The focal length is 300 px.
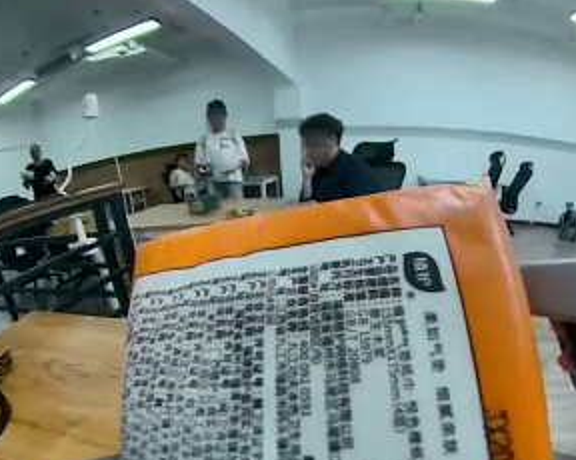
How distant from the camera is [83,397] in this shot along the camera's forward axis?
1.196 ft

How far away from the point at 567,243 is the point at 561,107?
215.6cm

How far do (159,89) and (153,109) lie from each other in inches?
13.51

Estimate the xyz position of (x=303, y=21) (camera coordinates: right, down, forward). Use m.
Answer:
(0.134, -3.061, 4.172)

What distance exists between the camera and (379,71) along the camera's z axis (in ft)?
13.555

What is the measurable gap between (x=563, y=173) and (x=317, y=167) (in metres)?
4.714

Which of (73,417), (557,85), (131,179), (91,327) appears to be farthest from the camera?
(131,179)

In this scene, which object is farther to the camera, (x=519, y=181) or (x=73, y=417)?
(x=519, y=181)

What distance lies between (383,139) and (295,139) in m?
1.290

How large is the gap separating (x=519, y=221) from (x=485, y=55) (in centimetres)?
262.5

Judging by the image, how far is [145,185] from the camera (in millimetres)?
5470

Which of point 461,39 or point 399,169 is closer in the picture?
point 399,169

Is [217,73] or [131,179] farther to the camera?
[131,179]

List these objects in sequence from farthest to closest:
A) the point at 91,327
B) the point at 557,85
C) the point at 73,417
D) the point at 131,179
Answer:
the point at 131,179 > the point at 557,85 > the point at 91,327 > the point at 73,417

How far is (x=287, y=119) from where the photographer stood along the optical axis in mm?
4435

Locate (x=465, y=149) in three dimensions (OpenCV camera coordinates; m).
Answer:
(2.586, -1.322, 4.117)

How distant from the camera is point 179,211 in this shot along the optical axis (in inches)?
78.77

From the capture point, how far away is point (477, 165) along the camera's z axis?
4.125 metres

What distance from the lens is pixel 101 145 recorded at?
17.557 ft

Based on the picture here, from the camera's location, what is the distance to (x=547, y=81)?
352.1 cm

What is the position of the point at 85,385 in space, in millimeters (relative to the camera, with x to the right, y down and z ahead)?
(-323, 220, 391)

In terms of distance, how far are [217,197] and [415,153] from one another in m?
3.501

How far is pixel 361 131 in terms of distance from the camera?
442.9cm
